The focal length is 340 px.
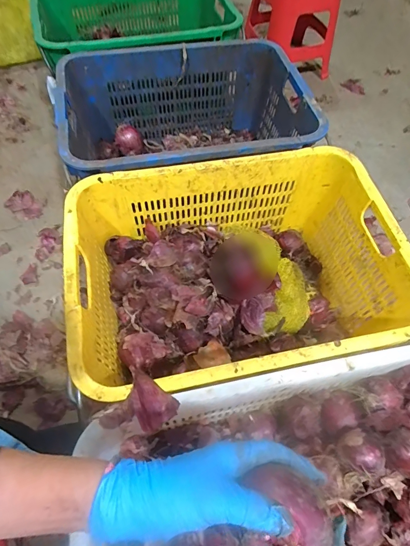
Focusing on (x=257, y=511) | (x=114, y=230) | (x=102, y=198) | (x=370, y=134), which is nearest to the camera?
(x=257, y=511)

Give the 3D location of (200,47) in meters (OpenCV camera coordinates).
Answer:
(-0.012, -0.636, 0.958)

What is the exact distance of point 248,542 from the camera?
250mm

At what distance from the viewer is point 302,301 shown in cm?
78.7

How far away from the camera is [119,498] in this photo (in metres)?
0.252

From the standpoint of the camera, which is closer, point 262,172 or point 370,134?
point 262,172

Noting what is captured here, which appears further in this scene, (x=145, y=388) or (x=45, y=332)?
(x=45, y=332)

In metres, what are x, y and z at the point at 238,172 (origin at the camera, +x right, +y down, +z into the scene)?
(0.071, -0.216, 0.731)

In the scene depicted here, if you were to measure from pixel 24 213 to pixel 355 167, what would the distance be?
34.70 inches

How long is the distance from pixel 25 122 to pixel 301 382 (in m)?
1.238

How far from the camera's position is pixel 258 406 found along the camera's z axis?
2.001 ft

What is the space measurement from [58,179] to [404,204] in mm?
1078

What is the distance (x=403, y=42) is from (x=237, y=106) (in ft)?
3.516

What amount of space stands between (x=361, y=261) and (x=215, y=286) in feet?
1.044

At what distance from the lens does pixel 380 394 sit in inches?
21.29

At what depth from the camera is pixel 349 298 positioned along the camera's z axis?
2.598 feet

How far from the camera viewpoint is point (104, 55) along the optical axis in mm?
903

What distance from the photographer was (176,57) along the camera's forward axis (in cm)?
96.3

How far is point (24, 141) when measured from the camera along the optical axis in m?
1.168

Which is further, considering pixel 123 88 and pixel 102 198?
pixel 123 88

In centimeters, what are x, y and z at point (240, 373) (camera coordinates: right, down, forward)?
(5.2, 14.9, 50.3)

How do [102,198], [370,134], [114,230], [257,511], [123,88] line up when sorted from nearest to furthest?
[257,511] < [102,198] < [114,230] < [123,88] < [370,134]

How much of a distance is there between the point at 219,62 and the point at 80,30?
0.758m
